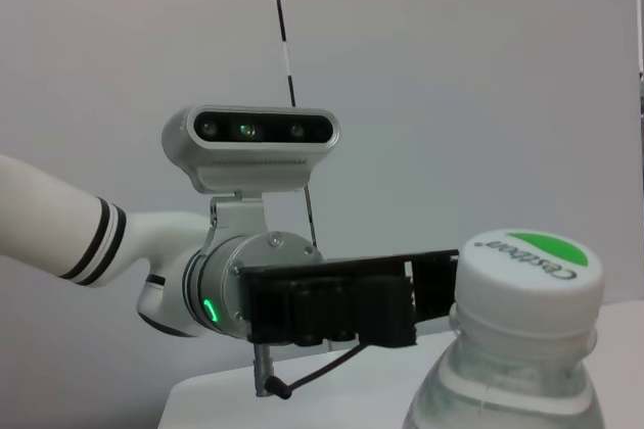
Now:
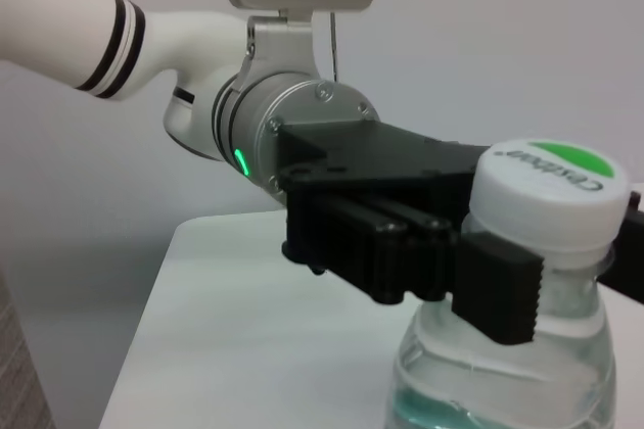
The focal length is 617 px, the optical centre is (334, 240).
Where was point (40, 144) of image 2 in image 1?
[39, 321]
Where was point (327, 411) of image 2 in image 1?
out of view
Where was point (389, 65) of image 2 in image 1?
[361, 220]
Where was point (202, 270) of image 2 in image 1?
[198, 427]
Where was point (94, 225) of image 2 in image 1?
[89, 396]
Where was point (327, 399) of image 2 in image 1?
out of view
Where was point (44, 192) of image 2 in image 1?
[41, 368]
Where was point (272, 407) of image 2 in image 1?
out of view
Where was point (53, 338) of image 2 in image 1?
out of view
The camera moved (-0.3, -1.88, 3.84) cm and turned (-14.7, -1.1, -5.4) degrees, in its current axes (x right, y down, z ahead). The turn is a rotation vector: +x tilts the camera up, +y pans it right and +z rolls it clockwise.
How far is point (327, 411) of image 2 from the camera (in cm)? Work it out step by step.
In image 1: out of view, so can't triangulate
Depth by eye ≈ 41.1 cm
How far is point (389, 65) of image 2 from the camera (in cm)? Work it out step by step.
In image 1: (361, 220)
Lens distortion: small
Corrected for the turn = (361, 220) rotated by (14.7, 1.1, 5.4) degrees = (384, 60)
Parallax in x = 384 - 389 = -5 px, too small to triangulate
Depth by eye ≈ 66.8 cm
